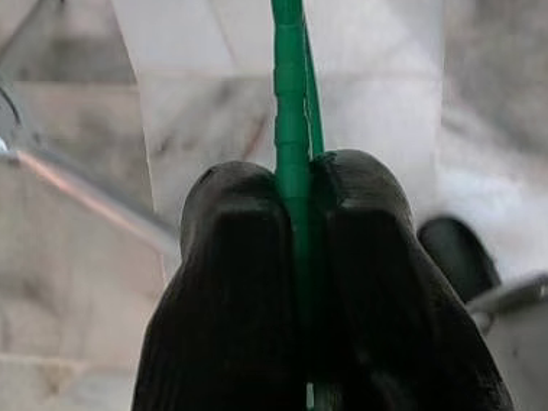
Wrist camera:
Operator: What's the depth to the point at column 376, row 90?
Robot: Close to 647 mm.
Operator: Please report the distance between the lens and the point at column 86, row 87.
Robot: 705 mm.
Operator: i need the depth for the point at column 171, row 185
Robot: 691 mm from the camera.
